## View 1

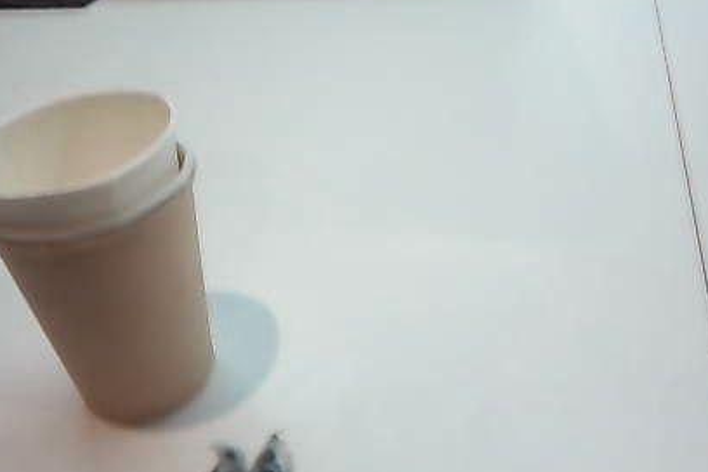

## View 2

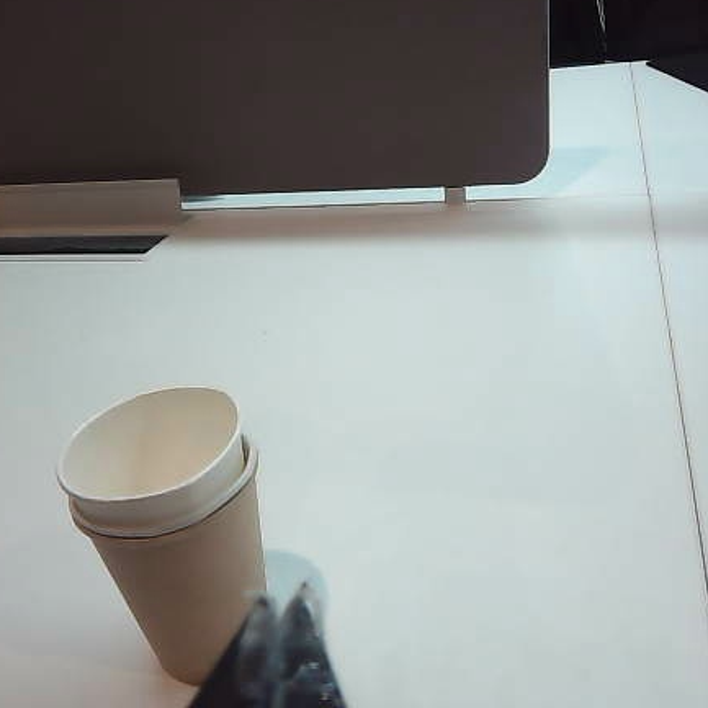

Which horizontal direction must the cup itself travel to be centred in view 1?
right

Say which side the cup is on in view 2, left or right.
left

